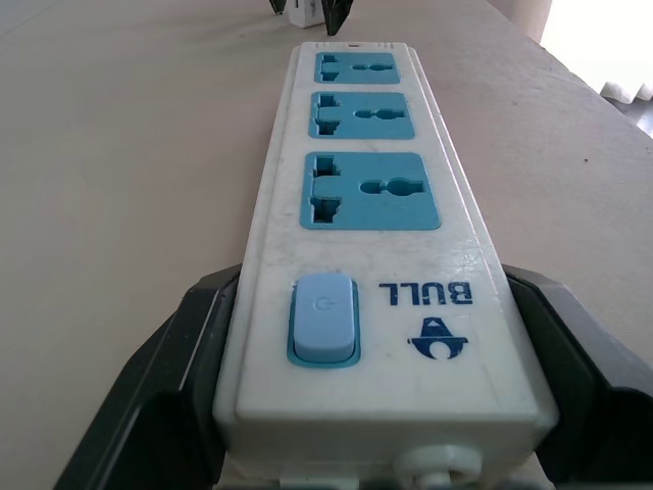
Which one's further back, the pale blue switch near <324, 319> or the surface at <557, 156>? the surface at <557, 156>
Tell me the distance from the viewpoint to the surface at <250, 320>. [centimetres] 7 cm
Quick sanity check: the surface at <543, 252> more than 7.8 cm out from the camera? yes
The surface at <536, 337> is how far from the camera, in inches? 3 in
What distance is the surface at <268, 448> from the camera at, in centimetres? 7 cm
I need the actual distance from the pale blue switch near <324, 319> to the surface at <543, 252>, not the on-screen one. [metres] 0.10 m
